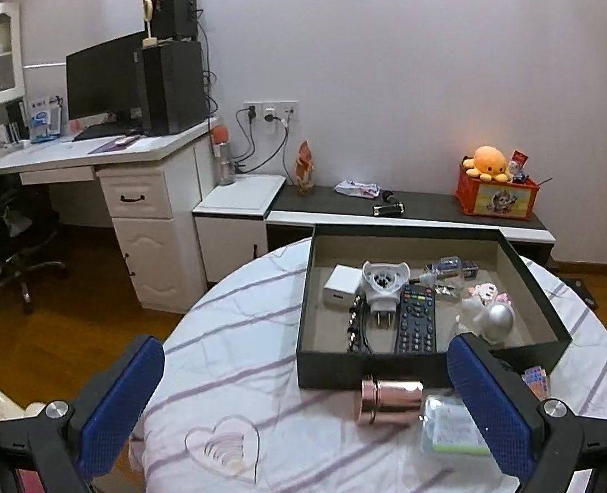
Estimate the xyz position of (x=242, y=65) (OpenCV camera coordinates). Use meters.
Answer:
(-0.269, -0.794, 1.345)

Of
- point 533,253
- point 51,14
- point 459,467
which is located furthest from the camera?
point 51,14

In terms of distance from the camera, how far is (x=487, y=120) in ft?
4.23

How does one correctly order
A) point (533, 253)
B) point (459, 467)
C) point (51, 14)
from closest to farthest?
point (459, 467) < point (533, 253) < point (51, 14)

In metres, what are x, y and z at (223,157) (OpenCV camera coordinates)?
(-0.354, -0.390, 1.446)

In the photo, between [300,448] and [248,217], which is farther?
[248,217]

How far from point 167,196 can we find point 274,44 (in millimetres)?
790

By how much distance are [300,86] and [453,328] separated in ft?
4.20

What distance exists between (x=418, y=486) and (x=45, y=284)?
6.785 feet

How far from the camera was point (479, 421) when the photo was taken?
8.0 cm

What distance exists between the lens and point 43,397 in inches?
37.47

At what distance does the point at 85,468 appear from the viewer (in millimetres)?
54

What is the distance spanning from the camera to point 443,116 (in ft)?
4.34

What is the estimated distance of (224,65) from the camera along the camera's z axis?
135.4 cm

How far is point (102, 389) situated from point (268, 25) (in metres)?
1.52

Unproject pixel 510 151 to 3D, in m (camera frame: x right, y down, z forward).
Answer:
(0.956, -0.433, 1.334)

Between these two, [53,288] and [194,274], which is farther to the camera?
[53,288]

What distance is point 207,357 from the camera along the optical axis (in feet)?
1.11

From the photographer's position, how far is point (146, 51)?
40.80 inches

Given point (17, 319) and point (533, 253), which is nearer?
point (533, 253)

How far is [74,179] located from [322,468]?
4.456ft

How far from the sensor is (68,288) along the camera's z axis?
1535mm

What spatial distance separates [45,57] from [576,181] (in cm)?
308.4
